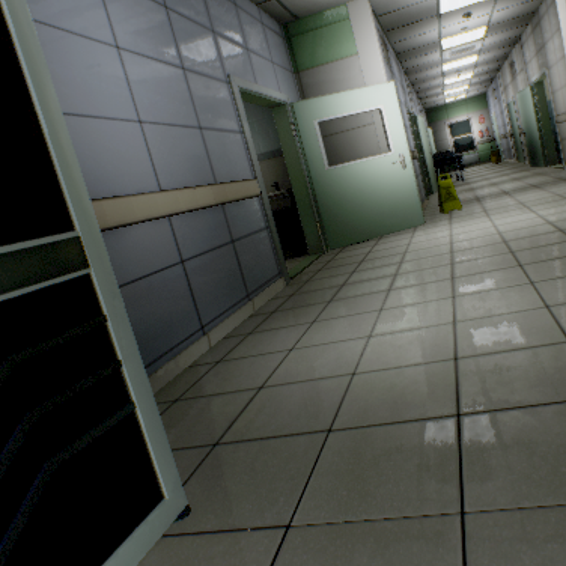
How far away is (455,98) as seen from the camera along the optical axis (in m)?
20.1

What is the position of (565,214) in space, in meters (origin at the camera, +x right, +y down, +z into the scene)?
(3.01, -0.73, 4.72)

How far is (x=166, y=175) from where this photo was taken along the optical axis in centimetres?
349

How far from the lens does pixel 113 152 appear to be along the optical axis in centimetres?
303

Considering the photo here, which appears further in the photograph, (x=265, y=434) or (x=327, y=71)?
(x=327, y=71)

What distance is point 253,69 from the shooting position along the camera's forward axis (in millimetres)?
5427

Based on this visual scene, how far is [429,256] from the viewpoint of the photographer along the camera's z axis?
4.54 m

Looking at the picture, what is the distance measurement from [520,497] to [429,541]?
271 millimetres

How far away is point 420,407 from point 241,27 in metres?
4.91

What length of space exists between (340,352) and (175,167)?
1886mm

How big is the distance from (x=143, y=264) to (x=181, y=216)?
23.8 inches

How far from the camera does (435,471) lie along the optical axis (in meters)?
1.47

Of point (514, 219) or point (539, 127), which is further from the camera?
point (539, 127)

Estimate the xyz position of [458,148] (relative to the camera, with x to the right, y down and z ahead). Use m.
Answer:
(8.81, -6.77, 22.72)

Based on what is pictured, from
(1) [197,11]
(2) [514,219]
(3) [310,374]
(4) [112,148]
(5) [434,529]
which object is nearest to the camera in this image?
(5) [434,529]

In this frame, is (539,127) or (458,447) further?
(539,127)

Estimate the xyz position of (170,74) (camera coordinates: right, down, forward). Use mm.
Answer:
(-848, -1621, 3775)

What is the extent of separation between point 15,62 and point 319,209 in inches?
206

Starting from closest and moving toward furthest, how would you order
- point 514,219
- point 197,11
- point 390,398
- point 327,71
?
point 390,398 → point 197,11 → point 514,219 → point 327,71

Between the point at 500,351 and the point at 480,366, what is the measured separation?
0.16 metres

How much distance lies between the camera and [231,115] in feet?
15.3

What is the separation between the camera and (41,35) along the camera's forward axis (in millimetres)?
2659

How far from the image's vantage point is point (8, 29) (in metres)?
1.40
